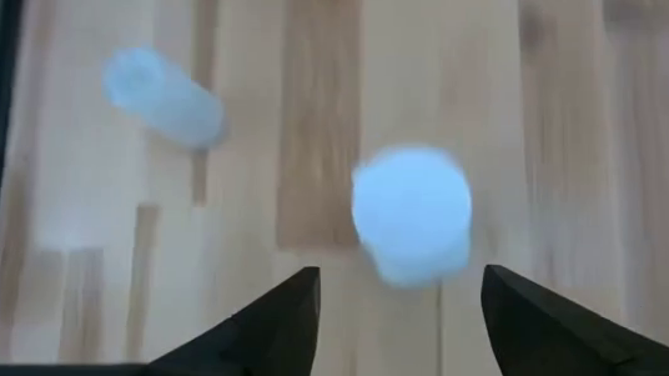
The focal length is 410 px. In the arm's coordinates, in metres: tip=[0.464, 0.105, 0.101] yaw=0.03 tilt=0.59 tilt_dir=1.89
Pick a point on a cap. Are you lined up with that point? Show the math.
Cap: pixel (411, 224)
Going straight down, the gripper lands at: (424, 291)
Error right in the picture ≈ 0.000 m
Error up in the picture ≈ 0.020 m
Picture right, in the arm's axes = (cos(yaw), sin(yaw)) = (cos(0.03), sin(0.03)) = (1.000, 0.030)
Picture up, in the arm's axes = (-sin(yaw), cos(yaw)) = (-0.030, 1.000)
Move = error right · picture right + error up · picture up = 0.000 · (1.000, 0.030) + 0.020 · (-0.030, 1.000) = (-0.001, 0.020) m
Target = tip + move = (0.464, 0.105) + (-0.001, 0.020) = (0.463, 0.125) m
Length of the move = √((-0.001)² + 0.020²) = 0.02002 m
Lined up (within 0.02 m)? 0.02002 ≥ 0.02, so no
